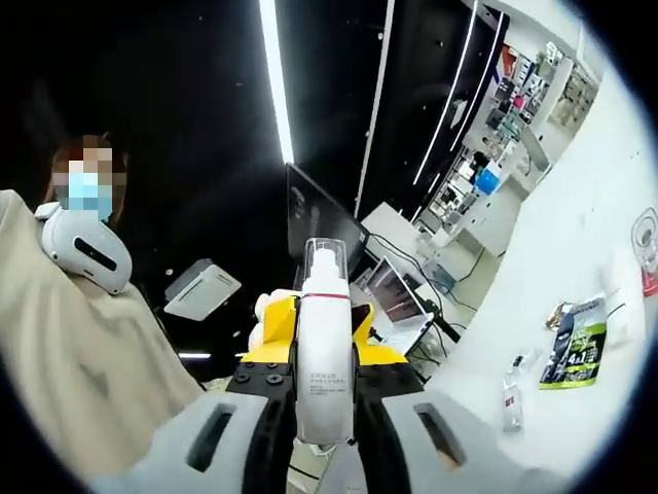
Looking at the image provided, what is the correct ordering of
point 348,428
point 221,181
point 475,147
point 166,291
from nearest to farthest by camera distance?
point 348,428 < point 221,181 < point 166,291 < point 475,147

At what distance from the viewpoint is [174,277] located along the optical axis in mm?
2169

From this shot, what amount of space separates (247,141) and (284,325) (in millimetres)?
2109

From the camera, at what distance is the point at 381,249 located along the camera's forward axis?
465.7 cm

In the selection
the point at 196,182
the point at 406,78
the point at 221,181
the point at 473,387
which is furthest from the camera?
the point at 406,78

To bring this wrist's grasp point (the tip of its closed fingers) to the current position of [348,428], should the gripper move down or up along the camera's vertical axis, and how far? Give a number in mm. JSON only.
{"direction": "down", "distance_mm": 36}

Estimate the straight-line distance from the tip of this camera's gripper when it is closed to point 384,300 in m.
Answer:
0.78

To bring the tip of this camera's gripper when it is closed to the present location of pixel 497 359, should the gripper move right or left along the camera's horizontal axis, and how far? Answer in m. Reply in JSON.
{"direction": "right", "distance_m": 0.348}

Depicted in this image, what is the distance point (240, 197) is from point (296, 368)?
238.1cm

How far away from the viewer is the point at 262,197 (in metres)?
2.43

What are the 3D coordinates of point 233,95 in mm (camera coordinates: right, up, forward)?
(-787, 1281, 1381)

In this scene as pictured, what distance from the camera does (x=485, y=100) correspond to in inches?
141.64

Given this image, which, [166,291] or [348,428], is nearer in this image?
[348,428]

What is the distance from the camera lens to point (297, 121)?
2.12m

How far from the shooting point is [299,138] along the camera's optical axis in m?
2.32

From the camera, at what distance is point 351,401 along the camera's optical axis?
8.6 centimetres

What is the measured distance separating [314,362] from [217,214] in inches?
93.83

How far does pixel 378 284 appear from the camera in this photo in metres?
0.82

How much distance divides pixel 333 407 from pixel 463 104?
6.40 metres

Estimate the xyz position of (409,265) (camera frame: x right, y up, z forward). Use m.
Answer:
(1.726, -0.386, 4.283)

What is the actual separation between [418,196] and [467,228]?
3329mm

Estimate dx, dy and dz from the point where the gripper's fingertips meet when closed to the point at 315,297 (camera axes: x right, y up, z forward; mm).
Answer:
(-18, 28, -13)

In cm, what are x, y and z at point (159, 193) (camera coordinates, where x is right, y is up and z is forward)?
(-150.1, 47.2, 148.1)

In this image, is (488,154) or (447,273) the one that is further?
(488,154)

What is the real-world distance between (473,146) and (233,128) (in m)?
5.91

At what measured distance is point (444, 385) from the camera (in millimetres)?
402

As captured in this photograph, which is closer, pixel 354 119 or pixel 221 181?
pixel 221 181
